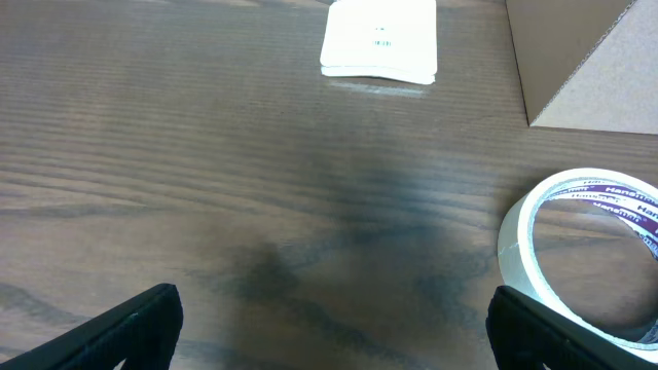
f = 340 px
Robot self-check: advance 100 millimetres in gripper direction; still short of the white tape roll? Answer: No
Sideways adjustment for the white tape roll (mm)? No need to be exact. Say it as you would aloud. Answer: One hundred forty-five millimetres right
